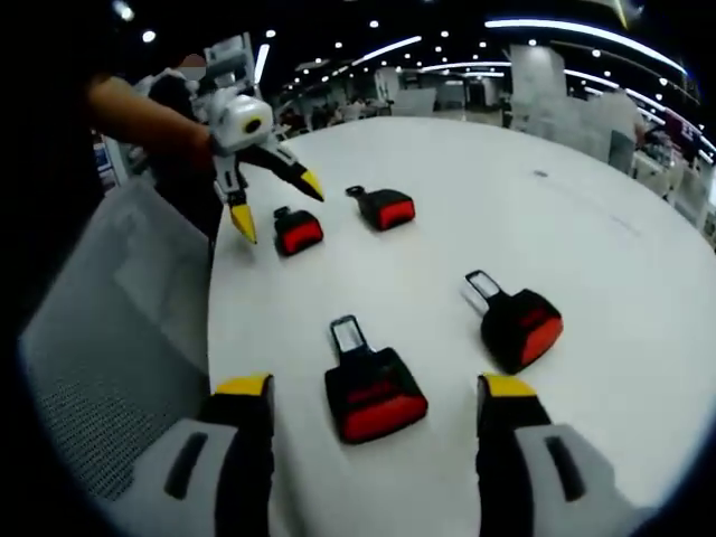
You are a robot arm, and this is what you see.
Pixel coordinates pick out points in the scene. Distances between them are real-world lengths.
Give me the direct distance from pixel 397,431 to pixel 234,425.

Approximately 8.7 cm.

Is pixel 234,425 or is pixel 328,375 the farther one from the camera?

Pixel 328,375.

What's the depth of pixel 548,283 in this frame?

Approximately 16.8 cm.

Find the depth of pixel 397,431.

Approximately 11.0 cm.

